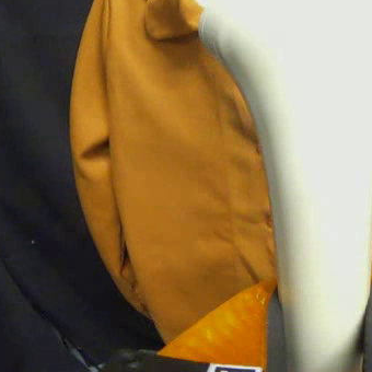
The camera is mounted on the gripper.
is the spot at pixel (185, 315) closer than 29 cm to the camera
no
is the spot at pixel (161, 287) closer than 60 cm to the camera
yes
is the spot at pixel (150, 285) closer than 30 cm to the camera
no
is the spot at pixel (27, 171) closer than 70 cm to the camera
no
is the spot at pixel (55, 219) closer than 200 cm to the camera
yes
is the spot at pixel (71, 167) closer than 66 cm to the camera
no
